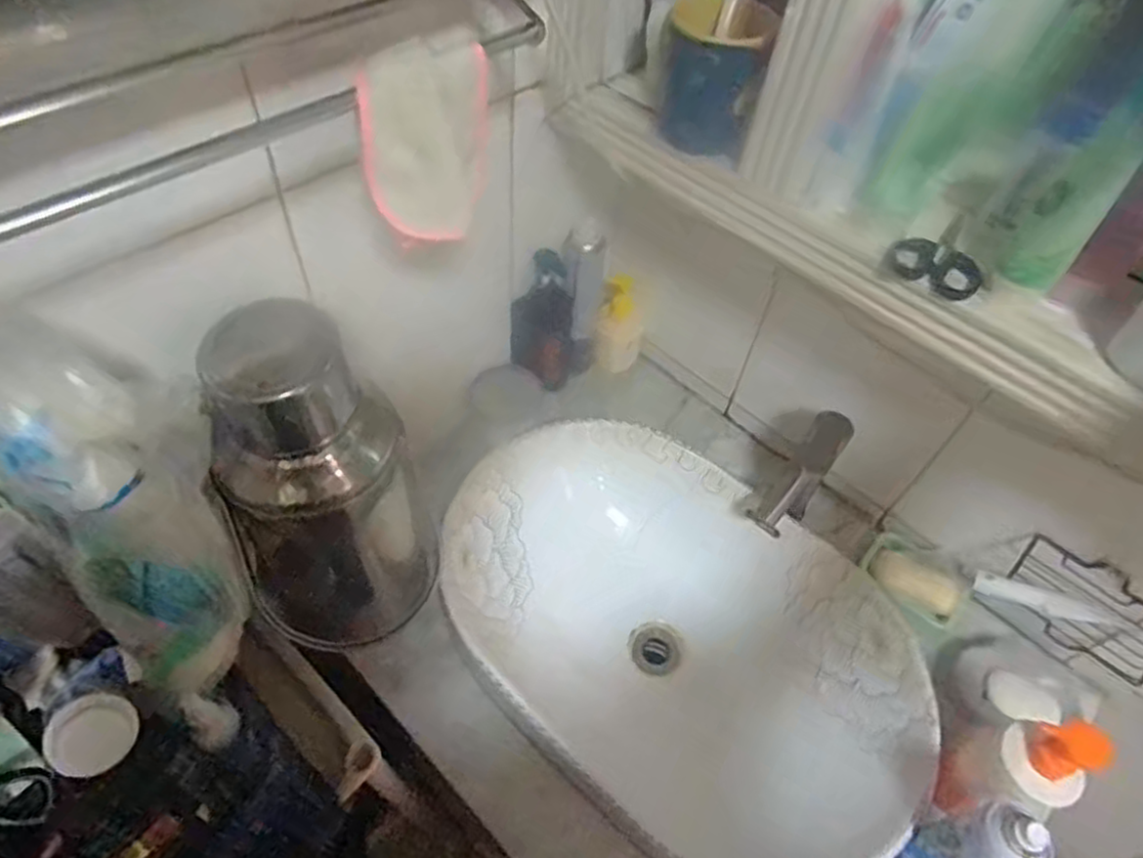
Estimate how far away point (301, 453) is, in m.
0.533
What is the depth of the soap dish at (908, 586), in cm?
83.6
